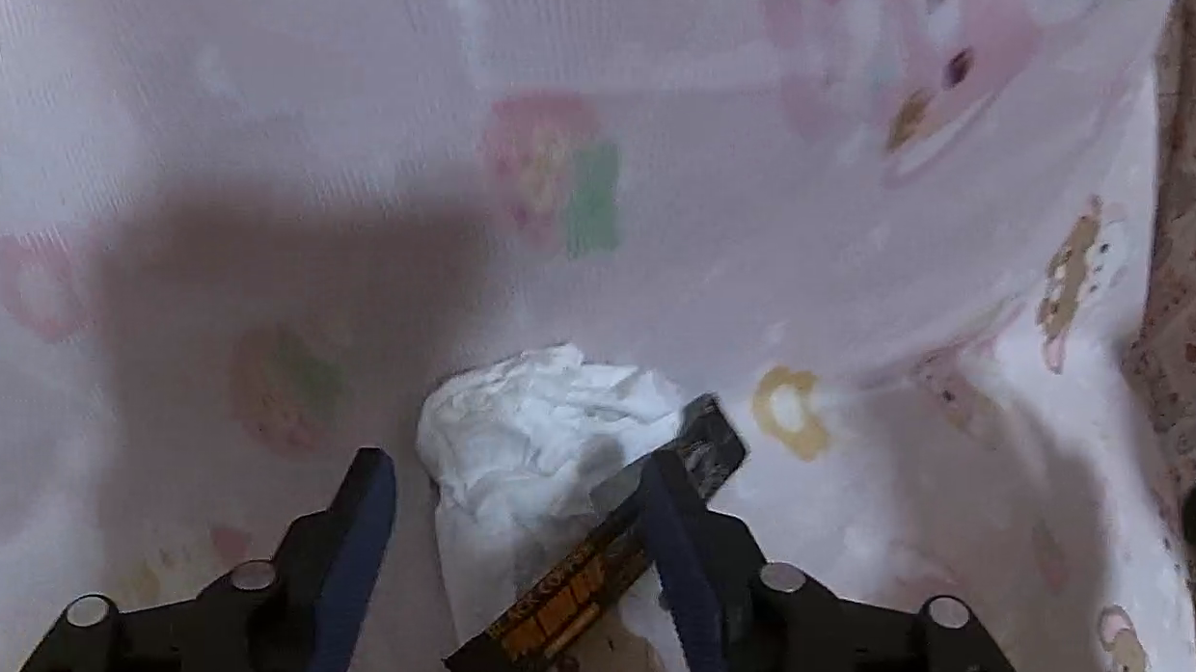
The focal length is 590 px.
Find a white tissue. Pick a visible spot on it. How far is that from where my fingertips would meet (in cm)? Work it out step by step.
Where the fingertips would meet: pixel (515, 463), depth ~ 13.1 cm
White tissue: pixel (517, 442), depth ~ 12.8 cm
Ahead = object depth - fingertip depth = 12.8 - 13.1 = -0.3 cm
Right of the fingertips ~ 0.1 cm
Down from the fingertips ~ -0.5 cm
Total distance = sqrt(ahead**2 + right**2 + down**2) = sqrt((-0.3)**2 + 0.1**2 + (-0.5)**2) = 0.6 cm
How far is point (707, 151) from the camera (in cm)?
9.8
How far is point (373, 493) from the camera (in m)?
0.111
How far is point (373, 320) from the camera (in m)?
0.128
